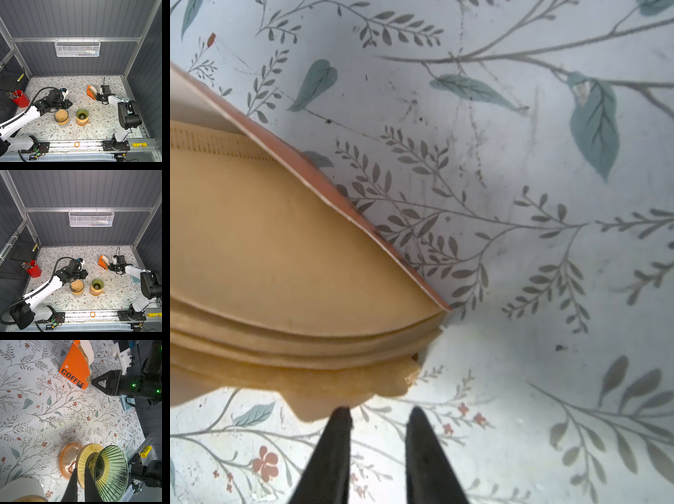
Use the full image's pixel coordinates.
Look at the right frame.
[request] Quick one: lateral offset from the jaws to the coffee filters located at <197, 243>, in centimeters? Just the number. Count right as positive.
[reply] -4.8
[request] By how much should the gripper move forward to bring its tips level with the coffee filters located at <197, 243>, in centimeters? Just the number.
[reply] 1.6
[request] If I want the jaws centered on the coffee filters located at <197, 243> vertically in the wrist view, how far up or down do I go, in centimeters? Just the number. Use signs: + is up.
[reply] 4.9
